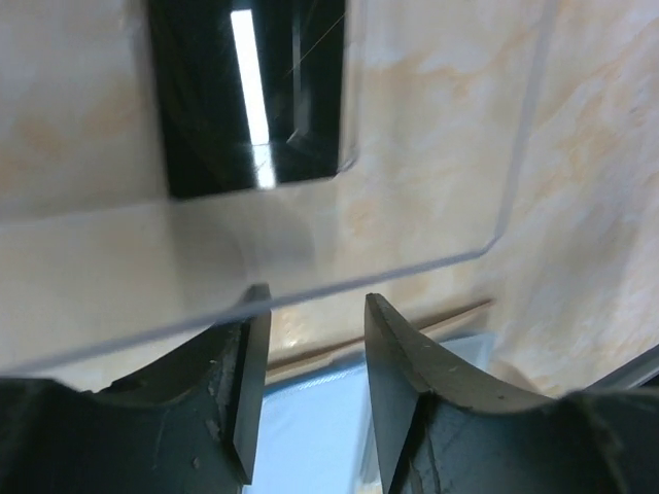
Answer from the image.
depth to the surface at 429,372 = 8.2 centimeters.
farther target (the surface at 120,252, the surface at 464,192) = The surface at 464,192.
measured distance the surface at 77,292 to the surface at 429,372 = 10.2 centimeters.
